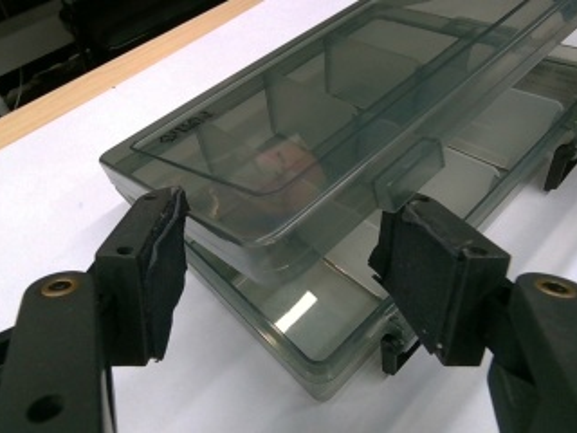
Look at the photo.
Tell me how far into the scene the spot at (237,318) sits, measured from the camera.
approx. 16.4cm
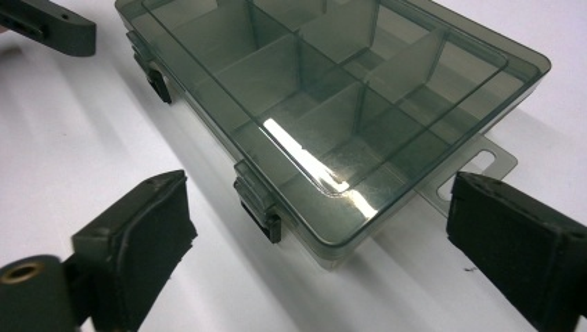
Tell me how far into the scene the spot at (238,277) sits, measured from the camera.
approx. 13.7cm
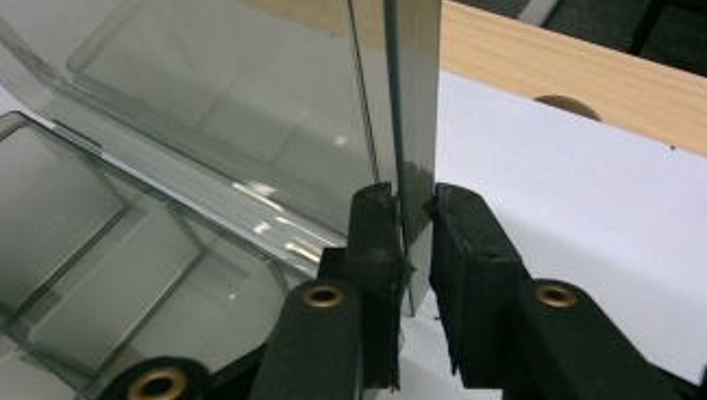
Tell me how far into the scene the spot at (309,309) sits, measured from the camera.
approx. 6.6cm
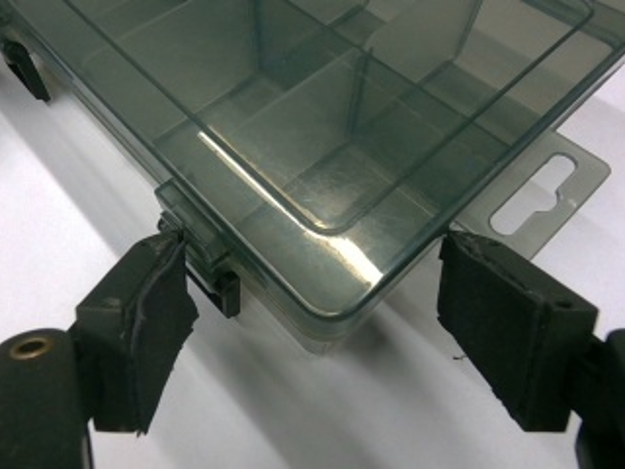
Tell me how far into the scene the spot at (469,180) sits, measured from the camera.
approx. 10.0cm
